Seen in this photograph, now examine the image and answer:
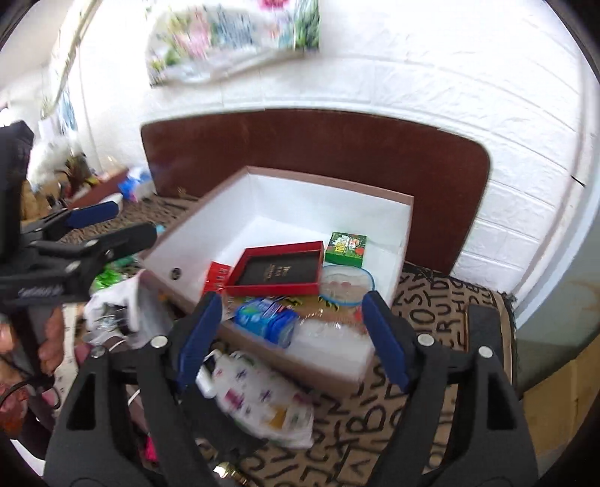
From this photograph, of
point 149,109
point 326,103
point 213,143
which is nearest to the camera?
point 326,103

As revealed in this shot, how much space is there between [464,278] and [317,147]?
14.98 inches

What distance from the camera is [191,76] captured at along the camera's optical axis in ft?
1.195

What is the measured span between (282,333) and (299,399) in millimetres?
76

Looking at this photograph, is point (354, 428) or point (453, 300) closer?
point (354, 428)

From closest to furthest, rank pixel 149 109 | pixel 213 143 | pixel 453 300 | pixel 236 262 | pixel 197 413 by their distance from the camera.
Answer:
pixel 197 413, pixel 453 300, pixel 236 262, pixel 213 143, pixel 149 109

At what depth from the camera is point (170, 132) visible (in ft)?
1.556

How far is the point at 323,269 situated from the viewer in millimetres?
334

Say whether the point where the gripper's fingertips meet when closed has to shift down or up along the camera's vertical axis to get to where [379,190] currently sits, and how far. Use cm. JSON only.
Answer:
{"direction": "up", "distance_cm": 10.2}

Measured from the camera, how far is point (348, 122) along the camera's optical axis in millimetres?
287

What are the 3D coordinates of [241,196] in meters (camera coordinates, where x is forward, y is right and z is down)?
(0.417, -0.092, -0.073)

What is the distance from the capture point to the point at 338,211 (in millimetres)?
367

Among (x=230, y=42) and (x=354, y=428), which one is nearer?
(x=354, y=428)

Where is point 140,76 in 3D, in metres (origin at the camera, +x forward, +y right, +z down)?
(0.428, -0.427, -0.452)

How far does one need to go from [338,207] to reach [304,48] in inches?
9.84

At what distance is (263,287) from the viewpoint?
300mm

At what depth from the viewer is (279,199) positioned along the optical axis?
41.5 centimetres

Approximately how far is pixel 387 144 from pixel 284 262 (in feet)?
0.734

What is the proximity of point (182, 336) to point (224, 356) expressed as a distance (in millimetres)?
148

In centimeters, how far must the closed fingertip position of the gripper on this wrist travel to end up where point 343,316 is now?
16.6

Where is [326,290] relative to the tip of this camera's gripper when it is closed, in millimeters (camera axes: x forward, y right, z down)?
(168, 45, 35)

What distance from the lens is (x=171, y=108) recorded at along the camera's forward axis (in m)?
0.452

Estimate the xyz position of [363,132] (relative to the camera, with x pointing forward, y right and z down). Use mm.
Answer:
(285, 99, -143)

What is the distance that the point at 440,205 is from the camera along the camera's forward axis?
0.912 ft

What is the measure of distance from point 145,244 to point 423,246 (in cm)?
36.7

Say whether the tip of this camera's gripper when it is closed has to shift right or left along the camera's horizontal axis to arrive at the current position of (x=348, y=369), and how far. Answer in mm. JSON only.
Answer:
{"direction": "right", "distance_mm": 64}
